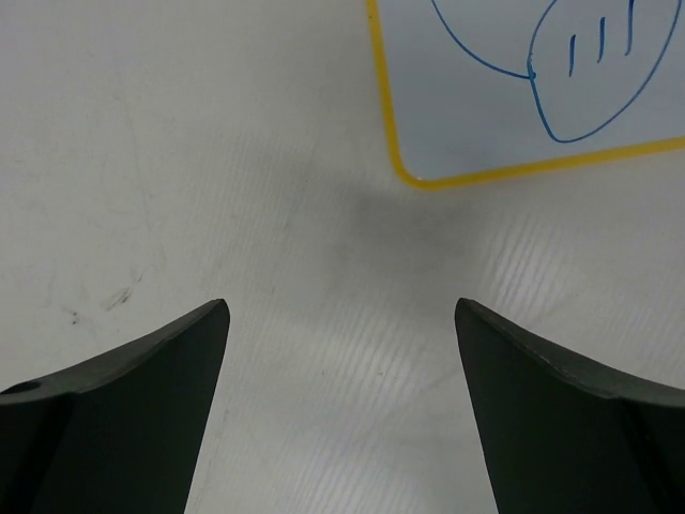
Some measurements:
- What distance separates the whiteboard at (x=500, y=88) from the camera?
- approx. 21.3cm
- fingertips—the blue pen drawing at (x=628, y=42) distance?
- approx. 19.1cm
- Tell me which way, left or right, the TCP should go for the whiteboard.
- right
